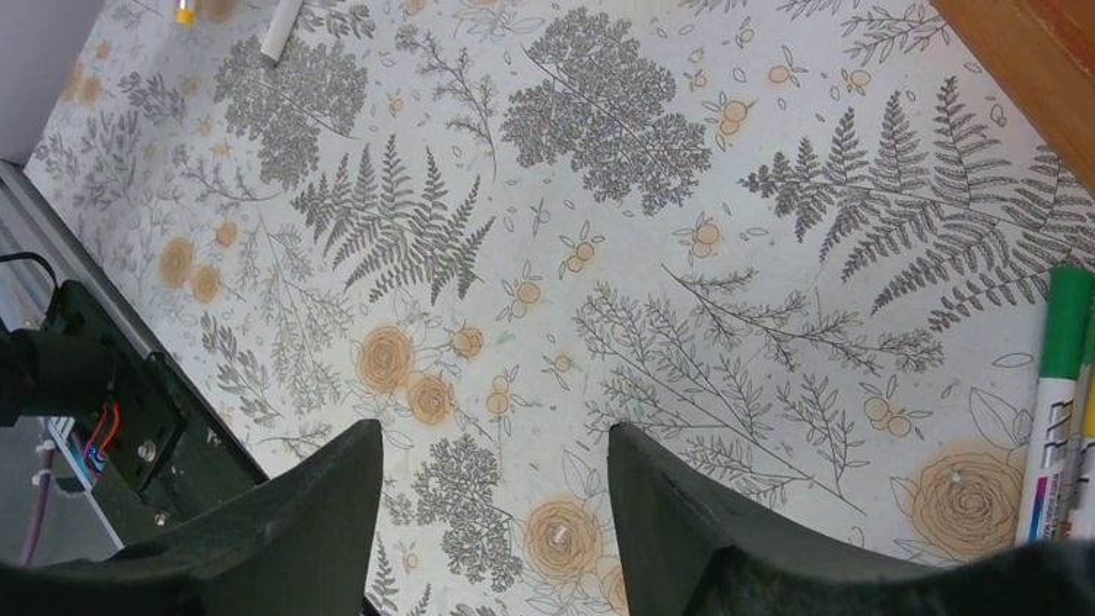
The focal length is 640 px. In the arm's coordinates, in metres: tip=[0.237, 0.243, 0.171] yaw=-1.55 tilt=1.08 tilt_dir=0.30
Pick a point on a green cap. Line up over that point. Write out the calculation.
Green cap: at (1070, 278)
Going straight down, the gripper lands at: (662, 438)
Gap right in the picture ≈ 0.152 m
Gap up in the picture ≈ 0.057 m
Picture right, in the arm's axes = (cos(yaw), sin(yaw)) = (cos(-1.55), sin(-1.55)) = (0.021, -1.000)
Picture up, in the arm's axes = (-sin(yaw), cos(yaw)) = (1.000, 0.021)
Move = gap right × picture right + gap up × picture up = 0.152 × (0.021, -1.000) + 0.057 × (1.000, 0.021) = (0.060, -0.151) m
New position = tip + move = (0.237, 0.243) + (0.060, -0.151) = (0.297, 0.092) m
Distance to move = √(0.060² + (-0.151)²) = 0.162 m
Lined up to begin with (within 0.02 m)? 0.162 ≥ 0.02, so no
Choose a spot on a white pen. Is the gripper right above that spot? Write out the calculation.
White pen: at (270, 59)
Going straight down, the gripper lands at: (662, 438)
Gap right in the picture ≈ -0.267 m
Gap up in the picture ≈ 0.268 m
Picture right, in the arm's axes = (cos(yaw), sin(yaw)) = (cos(-1.55), sin(-1.55)) = (0.021, -1.000)
Picture up, in the arm's axes = (-sin(yaw), cos(yaw)) = (1.000, 0.021)
Move = gap right × picture right + gap up × picture up = -0.267 × (0.021, -1.000) + 0.268 × (1.000, 0.021) = (0.262, 0.273) m
New position = tip + move = (0.237, 0.243) + (0.262, 0.273) = (0.499, 0.516) m
Distance to move = √(0.262² + 0.273²) = 0.378 m
Lined up (within 0.02 m)? 0.378 ≥ 0.02, so no
